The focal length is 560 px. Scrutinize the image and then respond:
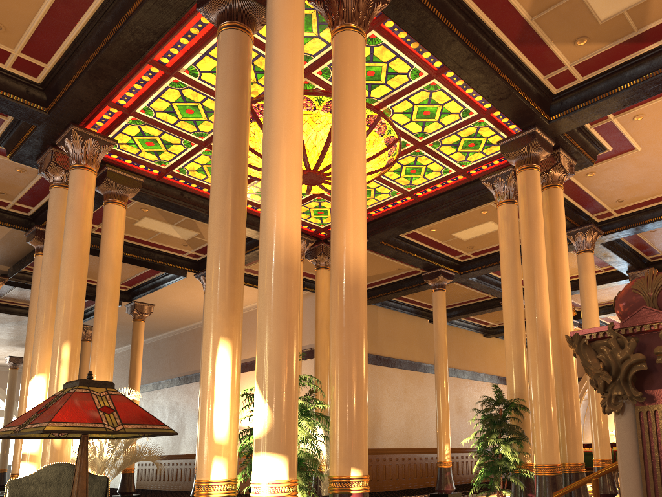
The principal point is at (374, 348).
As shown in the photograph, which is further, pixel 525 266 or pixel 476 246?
pixel 476 246

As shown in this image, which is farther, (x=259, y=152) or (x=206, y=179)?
(x=206, y=179)

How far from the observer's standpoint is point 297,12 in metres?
5.09

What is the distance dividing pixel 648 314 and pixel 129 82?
8.18m

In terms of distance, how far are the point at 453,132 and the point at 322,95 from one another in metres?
2.31

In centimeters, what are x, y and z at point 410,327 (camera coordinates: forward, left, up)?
(1993, -125, 74)

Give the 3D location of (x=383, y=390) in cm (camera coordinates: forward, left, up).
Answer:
(1839, -27, -137)

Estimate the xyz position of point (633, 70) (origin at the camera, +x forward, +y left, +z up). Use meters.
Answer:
(7.55, -3.42, 3.74)

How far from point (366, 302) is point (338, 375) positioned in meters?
0.75

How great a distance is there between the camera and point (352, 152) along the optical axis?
17.9 ft

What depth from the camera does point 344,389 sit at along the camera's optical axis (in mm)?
5011

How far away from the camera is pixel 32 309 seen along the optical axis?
11443mm

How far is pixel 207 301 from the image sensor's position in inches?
203

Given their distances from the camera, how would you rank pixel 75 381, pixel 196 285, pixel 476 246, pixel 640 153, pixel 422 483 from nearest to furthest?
pixel 75 381 → pixel 640 153 → pixel 476 246 → pixel 196 285 → pixel 422 483

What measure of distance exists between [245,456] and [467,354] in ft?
31.0

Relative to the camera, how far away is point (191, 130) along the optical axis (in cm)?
884

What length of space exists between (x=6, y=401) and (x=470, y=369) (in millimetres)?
20433

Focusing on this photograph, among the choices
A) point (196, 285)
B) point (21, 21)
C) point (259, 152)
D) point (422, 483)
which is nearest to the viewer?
point (21, 21)

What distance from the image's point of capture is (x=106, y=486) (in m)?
3.59

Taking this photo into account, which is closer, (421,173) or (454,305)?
(421,173)

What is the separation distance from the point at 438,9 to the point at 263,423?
5.03m

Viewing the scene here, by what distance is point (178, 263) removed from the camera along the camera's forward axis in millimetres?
14315

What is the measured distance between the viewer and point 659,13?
6731mm
